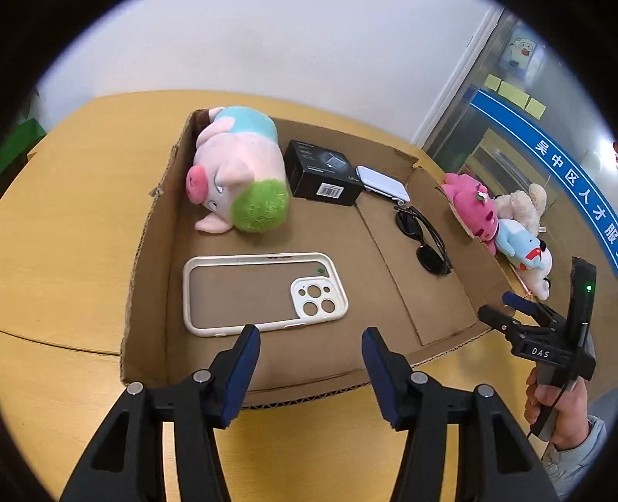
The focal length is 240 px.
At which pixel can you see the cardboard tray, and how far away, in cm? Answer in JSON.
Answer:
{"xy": [147, 247], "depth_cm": 12.9}

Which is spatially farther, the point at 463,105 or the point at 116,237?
the point at 463,105

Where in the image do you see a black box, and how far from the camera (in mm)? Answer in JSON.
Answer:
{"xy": [325, 174], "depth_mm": 294}

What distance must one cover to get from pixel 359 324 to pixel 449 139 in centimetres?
104.4

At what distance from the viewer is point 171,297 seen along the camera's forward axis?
176 mm

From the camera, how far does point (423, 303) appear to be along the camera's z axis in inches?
11.08

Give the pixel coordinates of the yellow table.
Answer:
(77, 193)

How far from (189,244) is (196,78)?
0.678 m

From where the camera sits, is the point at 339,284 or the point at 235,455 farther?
the point at 339,284

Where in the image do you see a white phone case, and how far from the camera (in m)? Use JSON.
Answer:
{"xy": [267, 294], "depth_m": 0.213}

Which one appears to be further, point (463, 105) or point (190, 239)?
point (463, 105)

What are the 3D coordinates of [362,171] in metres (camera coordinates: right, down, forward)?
(0.092, -0.167, 0.387)

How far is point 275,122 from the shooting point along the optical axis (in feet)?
0.992

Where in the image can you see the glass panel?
(560, 162)

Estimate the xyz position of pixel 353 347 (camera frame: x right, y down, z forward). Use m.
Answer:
(0.041, 0.077, 0.212)

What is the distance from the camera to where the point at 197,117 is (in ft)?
0.794

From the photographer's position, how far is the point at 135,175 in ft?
0.801

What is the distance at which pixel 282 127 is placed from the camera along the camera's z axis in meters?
0.311

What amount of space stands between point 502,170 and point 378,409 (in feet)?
3.101

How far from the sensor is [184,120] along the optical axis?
1.231 feet

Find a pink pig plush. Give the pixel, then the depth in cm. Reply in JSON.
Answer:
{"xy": [240, 174], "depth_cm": 17.6}

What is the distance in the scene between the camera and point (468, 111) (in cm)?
68.2

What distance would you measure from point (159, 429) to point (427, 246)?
1.323 feet
